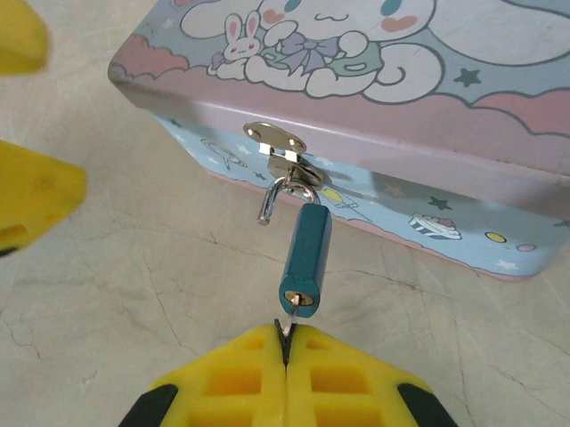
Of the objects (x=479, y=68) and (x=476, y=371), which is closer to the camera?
(x=479, y=68)

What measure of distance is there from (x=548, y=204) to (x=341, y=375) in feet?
0.187

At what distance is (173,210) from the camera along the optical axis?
0.655ft

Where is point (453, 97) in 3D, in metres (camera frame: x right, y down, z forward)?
(0.041, -0.028, 0.082)

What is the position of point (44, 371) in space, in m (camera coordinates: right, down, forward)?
(-0.123, 0.082, 0.181)

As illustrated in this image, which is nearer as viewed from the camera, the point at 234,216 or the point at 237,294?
the point at 237,294

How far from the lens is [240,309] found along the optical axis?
0.521 feet

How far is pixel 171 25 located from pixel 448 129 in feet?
0.383

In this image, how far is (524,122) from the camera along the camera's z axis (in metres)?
0.073

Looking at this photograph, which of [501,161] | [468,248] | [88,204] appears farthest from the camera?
[88,204]

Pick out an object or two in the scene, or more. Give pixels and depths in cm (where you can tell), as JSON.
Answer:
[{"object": "teal padlock", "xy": [306, 254], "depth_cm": 9.1}, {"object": "key", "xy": [288, 326]}, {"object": "light-blue cartoon box", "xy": [374, 134], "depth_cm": 8.5}]

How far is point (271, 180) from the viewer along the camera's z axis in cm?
15.6

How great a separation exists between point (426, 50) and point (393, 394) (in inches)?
3.22

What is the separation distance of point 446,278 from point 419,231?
1.00 inches

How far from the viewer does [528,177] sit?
7.0cm

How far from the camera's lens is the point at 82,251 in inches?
8.28

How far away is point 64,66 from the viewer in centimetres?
33.0

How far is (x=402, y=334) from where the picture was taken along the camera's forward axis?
0.132 meters
